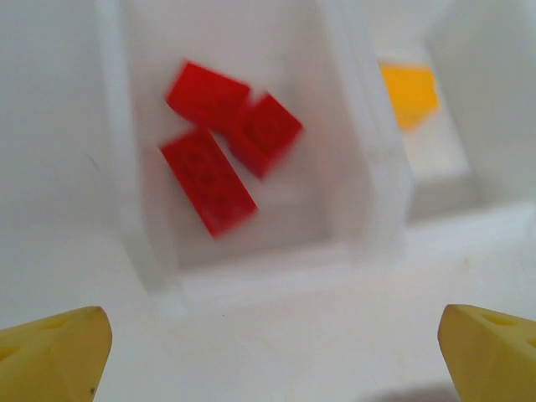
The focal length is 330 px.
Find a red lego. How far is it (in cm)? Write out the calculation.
Pixel: (220, 198)
Endpoints: (181, 137), (236, 225)
Size in the image = √((236 − 181)² + (225 − 137)²) = 104 px
True size ≈ 6.1 cm
Distance = focal length × true size / size in the image = 330 × 6.1 / 104 = 19.4 cm
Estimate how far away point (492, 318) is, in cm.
8.0
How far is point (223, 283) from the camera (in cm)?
16.8
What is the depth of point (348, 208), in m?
0.177
